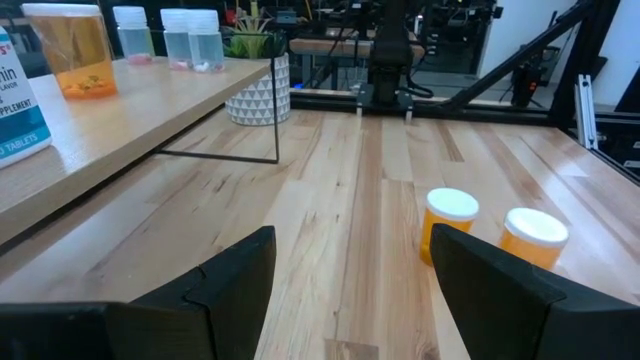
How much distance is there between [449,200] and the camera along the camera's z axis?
289 mm

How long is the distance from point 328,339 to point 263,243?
18.3 cm

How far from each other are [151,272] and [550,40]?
0.771 m

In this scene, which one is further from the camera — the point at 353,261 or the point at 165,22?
the point at 165,22

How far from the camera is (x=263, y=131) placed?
60.6cm

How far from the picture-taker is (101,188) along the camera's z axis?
1.372 ft

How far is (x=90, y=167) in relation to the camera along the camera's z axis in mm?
162

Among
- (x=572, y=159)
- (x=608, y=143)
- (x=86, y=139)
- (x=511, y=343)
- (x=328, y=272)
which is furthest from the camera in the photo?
(x=608, y=143)

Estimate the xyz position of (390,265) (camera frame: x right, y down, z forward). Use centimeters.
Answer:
(6.5, 7.8, 31.0)

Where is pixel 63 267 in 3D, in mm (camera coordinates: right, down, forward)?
(-241, 78, 298)

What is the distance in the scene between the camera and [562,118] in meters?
0.657

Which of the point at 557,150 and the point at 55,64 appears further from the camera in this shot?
the point at 557,150

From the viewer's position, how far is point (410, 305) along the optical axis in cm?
27.0

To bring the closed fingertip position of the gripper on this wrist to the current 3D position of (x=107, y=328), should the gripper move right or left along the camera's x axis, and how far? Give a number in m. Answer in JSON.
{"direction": "left", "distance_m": 0.035}

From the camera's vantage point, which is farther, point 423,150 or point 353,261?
point 423,150

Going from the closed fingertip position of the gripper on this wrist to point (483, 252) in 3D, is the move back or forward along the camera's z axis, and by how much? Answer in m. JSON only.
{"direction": "back", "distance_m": 0.028}

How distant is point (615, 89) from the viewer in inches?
119.63

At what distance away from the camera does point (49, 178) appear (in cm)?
14.8

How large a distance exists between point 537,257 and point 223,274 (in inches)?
10.54

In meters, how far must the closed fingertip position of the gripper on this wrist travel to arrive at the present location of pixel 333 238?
0.238

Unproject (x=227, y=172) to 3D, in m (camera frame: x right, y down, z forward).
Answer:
(-0.137, -0.016, 0.466)

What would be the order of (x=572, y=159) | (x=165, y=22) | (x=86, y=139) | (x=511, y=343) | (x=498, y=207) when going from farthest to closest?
(x=572, y=159) > (x=498, y=207) > (x=165, y=22) > (x=86, y=139) > (x=511, y=343)

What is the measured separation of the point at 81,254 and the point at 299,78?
2.122m

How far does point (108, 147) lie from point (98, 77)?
11.9 cm

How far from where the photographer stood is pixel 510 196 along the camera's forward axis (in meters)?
0.427

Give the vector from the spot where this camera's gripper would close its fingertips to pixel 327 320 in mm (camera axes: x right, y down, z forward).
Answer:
(-7, 89, 147)

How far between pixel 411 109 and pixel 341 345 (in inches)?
21.68
